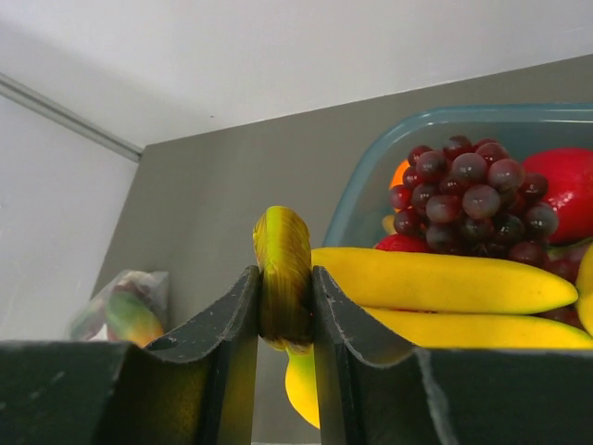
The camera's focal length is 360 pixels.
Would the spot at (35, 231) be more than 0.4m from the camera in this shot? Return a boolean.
true
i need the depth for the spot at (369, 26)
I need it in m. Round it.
Its depth is about 0.38m.
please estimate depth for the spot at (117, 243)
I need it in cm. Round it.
The camera is 77cm from the spot at (117, 243).
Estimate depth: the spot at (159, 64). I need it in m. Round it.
Depth: 0.53m.
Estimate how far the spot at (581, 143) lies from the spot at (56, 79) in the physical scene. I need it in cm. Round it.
About 78cm, straight-line.
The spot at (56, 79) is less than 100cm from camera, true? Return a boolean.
true
